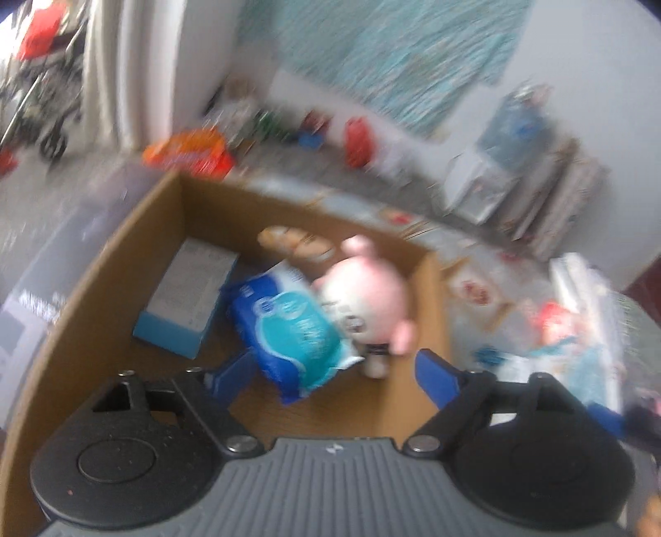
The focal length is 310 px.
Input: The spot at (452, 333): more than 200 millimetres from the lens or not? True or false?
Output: true
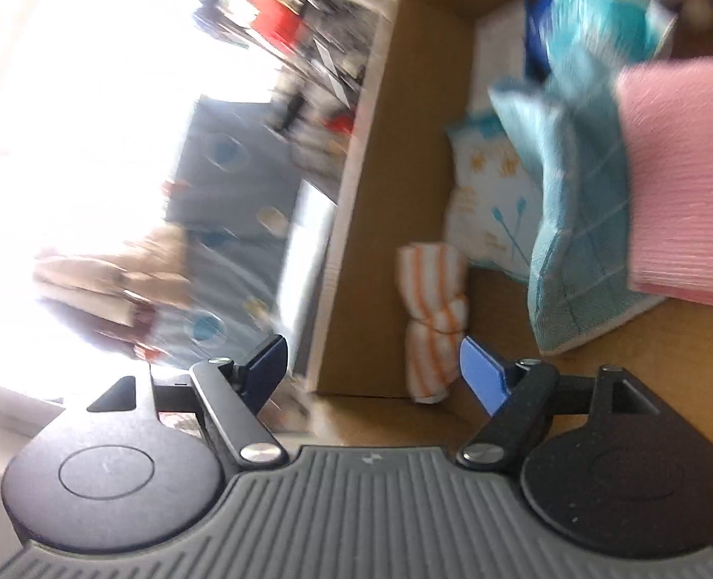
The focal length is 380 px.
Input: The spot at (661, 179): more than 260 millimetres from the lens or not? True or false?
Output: false
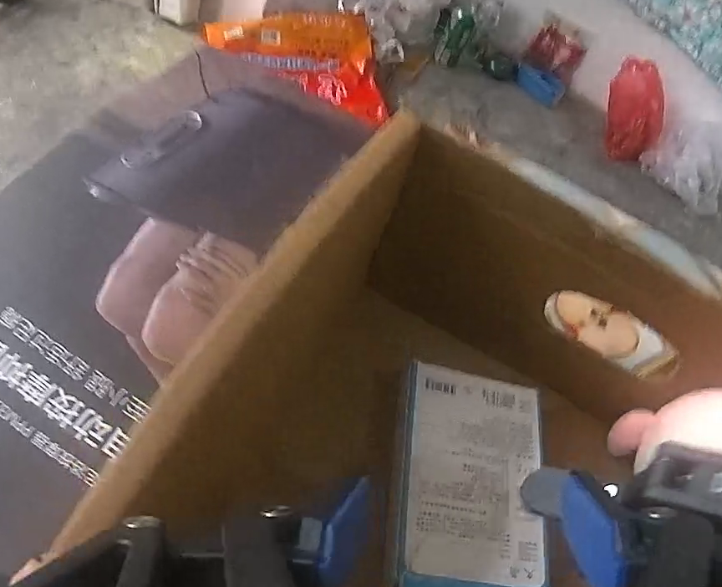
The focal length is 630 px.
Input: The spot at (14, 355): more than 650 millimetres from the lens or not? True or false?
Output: false
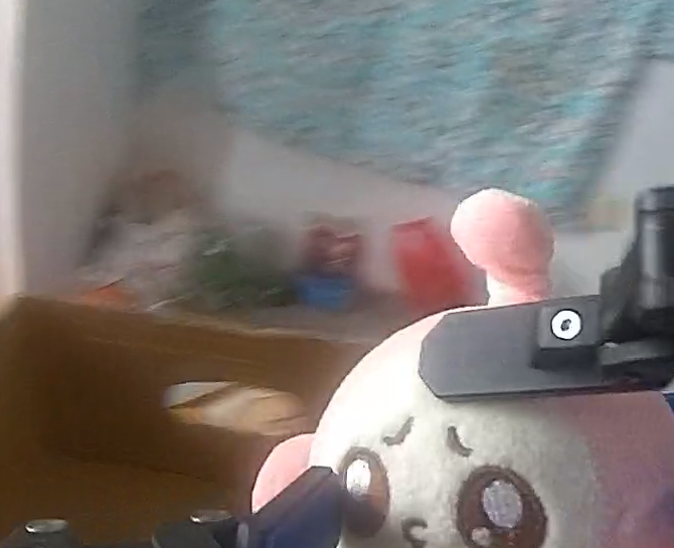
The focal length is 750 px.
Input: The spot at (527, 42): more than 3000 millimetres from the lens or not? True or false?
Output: false
